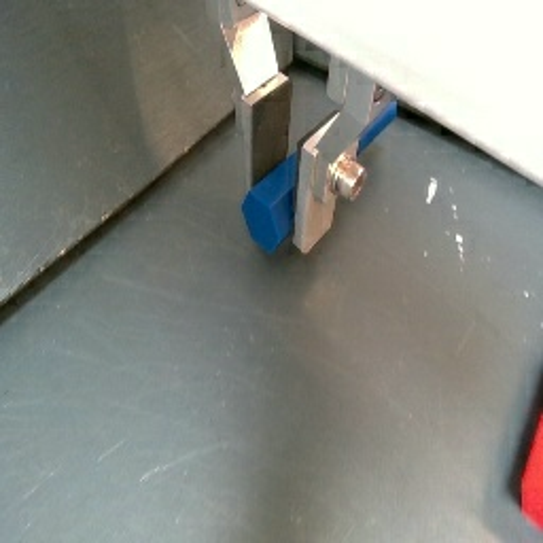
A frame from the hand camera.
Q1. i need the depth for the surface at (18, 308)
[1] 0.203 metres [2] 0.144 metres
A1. [2]

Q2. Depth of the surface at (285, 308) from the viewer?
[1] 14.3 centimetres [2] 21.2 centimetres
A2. [1]

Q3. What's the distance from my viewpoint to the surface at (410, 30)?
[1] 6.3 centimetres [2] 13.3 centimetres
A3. [1]

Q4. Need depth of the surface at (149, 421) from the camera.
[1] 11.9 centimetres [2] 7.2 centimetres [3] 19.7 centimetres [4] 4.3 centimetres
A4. [1]

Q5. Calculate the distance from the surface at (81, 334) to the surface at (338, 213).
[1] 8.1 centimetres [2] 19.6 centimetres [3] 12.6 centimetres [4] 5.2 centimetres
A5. [3]

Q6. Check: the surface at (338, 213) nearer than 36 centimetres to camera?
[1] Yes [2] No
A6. [1]

